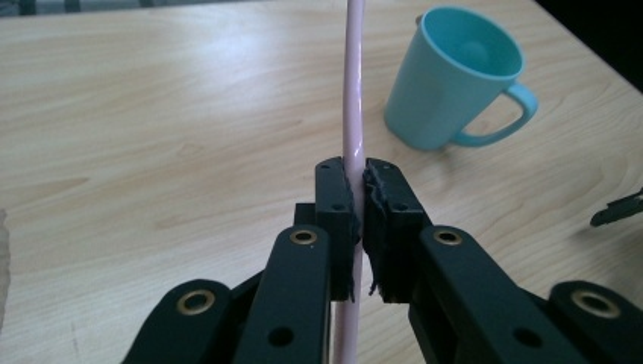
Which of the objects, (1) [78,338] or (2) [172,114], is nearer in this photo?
(1) [78,338]

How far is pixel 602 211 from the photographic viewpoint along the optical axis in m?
0.28

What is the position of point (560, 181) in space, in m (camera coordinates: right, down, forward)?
(0.251, 0.000, 0.339)

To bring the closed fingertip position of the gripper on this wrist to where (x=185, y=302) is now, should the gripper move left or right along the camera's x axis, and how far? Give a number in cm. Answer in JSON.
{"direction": "left", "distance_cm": 3.5}

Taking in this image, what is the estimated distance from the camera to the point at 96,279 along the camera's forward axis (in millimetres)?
202

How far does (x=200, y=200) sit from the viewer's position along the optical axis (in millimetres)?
244

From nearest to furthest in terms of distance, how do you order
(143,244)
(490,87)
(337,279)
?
(337,279) < (143,244) < (490,87)

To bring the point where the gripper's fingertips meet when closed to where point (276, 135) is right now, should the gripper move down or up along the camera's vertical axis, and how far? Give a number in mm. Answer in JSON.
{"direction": "up", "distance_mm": 47}

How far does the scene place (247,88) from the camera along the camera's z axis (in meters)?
0.31

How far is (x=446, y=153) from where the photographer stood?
1.059ft

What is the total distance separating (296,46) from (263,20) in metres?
0.05

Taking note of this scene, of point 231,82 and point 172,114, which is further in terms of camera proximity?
point 231,82

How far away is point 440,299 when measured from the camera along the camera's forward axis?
63mm

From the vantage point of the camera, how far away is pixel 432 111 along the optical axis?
0.27 metres

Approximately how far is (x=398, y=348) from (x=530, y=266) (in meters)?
0.14

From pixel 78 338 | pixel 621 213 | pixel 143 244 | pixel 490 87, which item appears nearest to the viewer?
pixel 78 338

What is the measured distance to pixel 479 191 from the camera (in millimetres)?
306

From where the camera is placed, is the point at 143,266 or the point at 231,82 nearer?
the point at 143,266

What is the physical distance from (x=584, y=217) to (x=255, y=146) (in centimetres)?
32.4

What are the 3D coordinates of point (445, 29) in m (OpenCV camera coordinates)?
(0.111, -0.135, 0.289)

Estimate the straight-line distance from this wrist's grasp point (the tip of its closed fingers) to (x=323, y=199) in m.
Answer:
0.03

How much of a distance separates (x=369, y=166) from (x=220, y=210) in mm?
170

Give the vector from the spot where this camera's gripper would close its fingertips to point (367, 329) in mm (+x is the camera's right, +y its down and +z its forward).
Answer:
(22, 94, 109)

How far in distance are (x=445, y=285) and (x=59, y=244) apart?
0.788 ft

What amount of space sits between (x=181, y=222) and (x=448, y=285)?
211 millimetres

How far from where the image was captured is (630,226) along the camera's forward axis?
0.33m

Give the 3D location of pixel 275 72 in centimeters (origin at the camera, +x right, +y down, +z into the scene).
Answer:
(-4.5, -11.1, 33.3)
